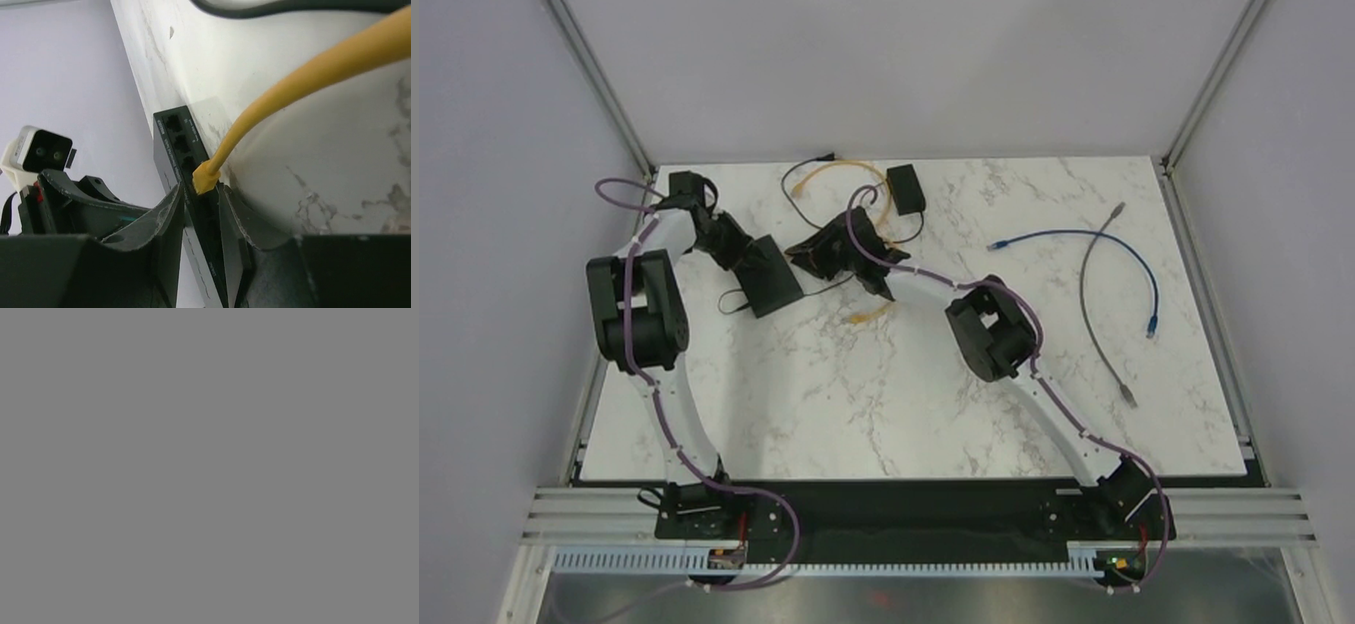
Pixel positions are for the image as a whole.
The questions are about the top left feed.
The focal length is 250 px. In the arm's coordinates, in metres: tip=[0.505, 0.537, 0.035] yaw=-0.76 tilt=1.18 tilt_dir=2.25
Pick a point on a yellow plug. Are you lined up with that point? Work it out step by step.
Yellow plug: at (205, 180)
Going straight down, the gripper lands at: (201, 189)
Gap right in the image ≈ 0.003 m
Gap up in the image ≈ 0.011 m
Image right, in the arm's axes = (cos(yaw), sin(yaw)) = (cos(-0.76), sin(-0.76)) = (0.725, -0.689)
Image up, in the arm's axes = (-sin(yaw), cos(yaw)) = (0.689, 0.725)
Move = gap right · image right + gap up · image up = 0.003 · (0.725, -0.689) + 0.011 · (0.689, 0.725) = (0.010, 0.006) m
Goal = tip + move = (0.505, 0.537) + (0.010, 0.006) = (0.515, 0.543) m
Length of the move = √(0.010² + 0.006²) = 0.012 m
Lined up (within 0.02 m)? 0.012 < 0.02, so yes
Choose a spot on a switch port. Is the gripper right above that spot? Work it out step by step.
Switch port: at (188, 163)
Going straight down, the gripper lands at: (201, 189)
Gap right in the image ≈ -0.024 m
Gap up in the image ≈ 0.001 m
Image right, in the arm's axes = (cos(yaw), sin(yaw)) = (cos(-0.76), sin(-0.76)) = (0.725, -0.689)
Image up, in the arm's axes = (-sin(yaw), cos(yaw)) = (0.689, 0.725)
Move = gap right · image right + gap up · image up = -0.024 · (0.725, -0.689) + 0.001 · (0.689, 0.725) = (-0.017, 0.017) m
Goal = tip + move = (0.505, 0.537) + (-0.017, 0.017) = (0.488, 0.554) m
Length of the move = √((-0.017)² + 0.017²) = 0.024 m
Lined up (within 0.02 m)? 0.024 ≥ 0.02, so no
